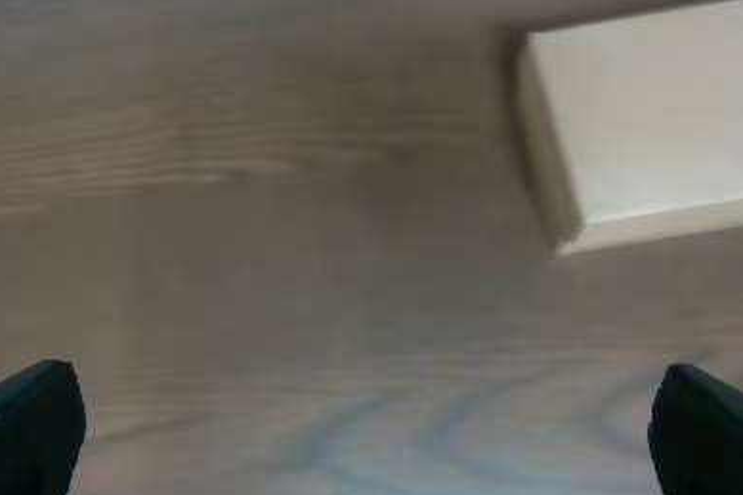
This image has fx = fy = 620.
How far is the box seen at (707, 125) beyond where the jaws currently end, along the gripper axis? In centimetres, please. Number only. 28.3
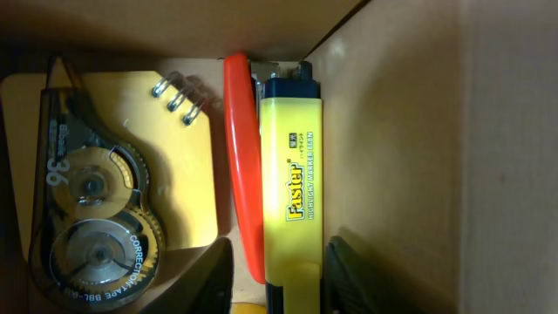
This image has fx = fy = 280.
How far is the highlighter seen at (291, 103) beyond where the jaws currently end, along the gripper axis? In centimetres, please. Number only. 3.8
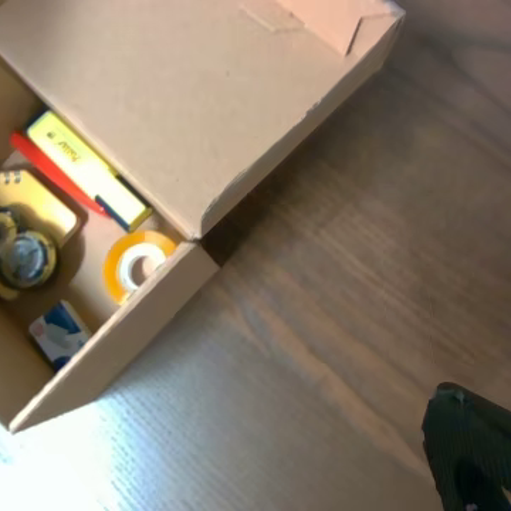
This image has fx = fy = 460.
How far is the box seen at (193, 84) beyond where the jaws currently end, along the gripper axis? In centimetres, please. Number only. 18.8
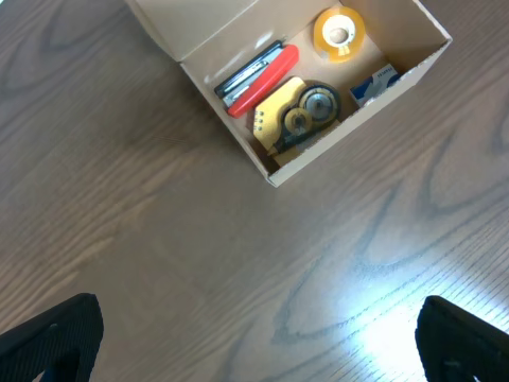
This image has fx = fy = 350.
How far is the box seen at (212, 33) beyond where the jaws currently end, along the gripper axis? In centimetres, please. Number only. 26.8
